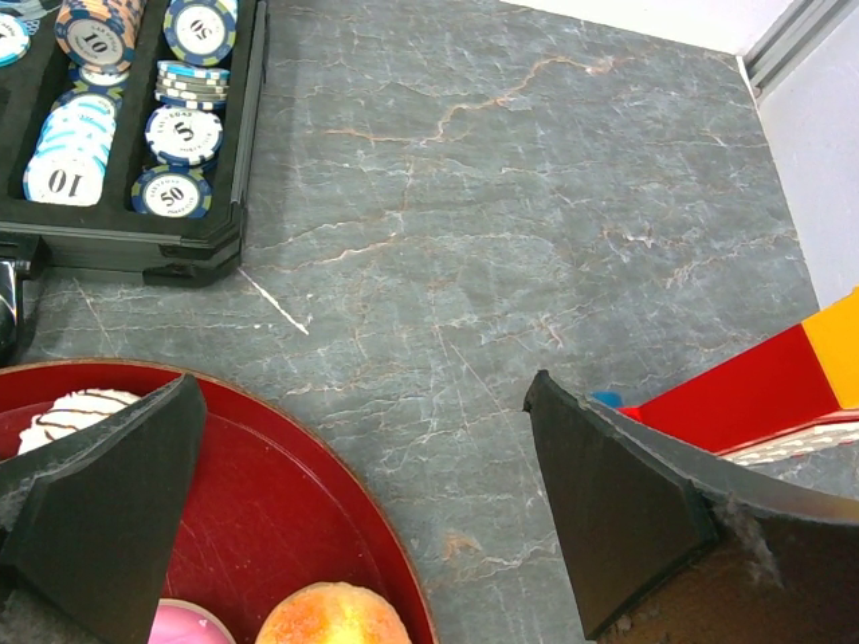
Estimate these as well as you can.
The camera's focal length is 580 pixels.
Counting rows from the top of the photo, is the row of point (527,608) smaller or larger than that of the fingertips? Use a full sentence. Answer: The row number is larger for point (527,608).
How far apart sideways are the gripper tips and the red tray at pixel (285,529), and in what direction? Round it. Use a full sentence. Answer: Lining my fingers up with the red tray at pixel (285,529) takes a sideways move of 4 cm to the left.
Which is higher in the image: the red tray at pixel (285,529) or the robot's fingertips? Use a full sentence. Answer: The robot's fingertips are higher in the image.
